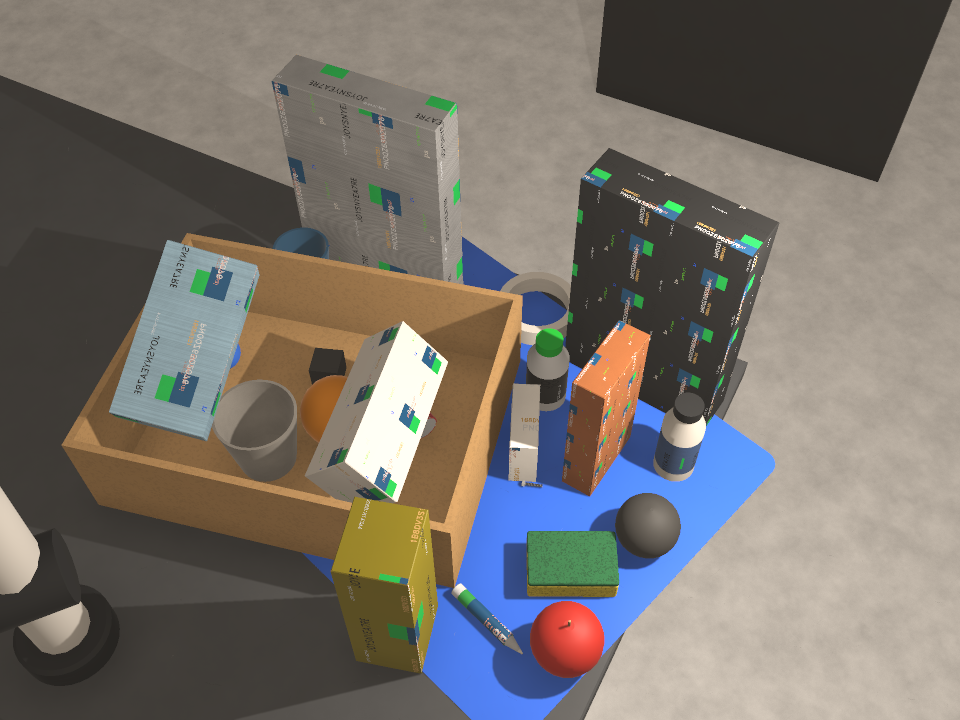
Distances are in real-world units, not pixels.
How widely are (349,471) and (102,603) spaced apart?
10.93 inches

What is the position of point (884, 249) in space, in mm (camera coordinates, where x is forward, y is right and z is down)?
(2218, 877, -240)

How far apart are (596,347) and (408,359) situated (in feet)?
0.739

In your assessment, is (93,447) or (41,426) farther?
(41,426)

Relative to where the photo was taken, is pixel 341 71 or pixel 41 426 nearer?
pixel 341 71

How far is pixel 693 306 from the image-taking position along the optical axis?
40.15 inches

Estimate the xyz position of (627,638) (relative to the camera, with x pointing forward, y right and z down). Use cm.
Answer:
(169.5, 24.4, 46.1)

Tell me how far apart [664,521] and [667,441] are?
9.2 centimetres

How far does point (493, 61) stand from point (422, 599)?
1970mm

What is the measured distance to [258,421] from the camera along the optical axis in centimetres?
113.7

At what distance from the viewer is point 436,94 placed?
2551 mm

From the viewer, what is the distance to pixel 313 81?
1085 millimetres

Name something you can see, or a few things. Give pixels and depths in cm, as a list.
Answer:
- cup (257, 426): 114.2 cm
- box (524, 432): 107.7 cm

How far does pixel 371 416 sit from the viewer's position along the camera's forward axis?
1.019m

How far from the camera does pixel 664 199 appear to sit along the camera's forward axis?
38.22 inches

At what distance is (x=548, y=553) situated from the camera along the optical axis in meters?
1.034

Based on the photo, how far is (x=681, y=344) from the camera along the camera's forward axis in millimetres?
1072

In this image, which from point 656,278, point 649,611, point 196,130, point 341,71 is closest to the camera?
point 656,278
